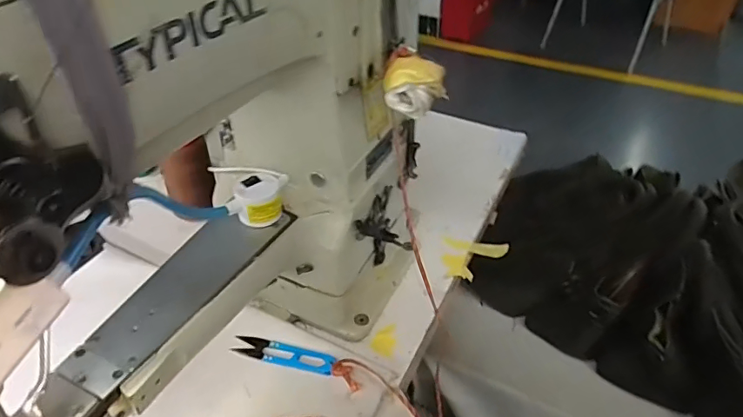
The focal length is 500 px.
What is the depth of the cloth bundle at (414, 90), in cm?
36.6
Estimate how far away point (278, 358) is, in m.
0.472
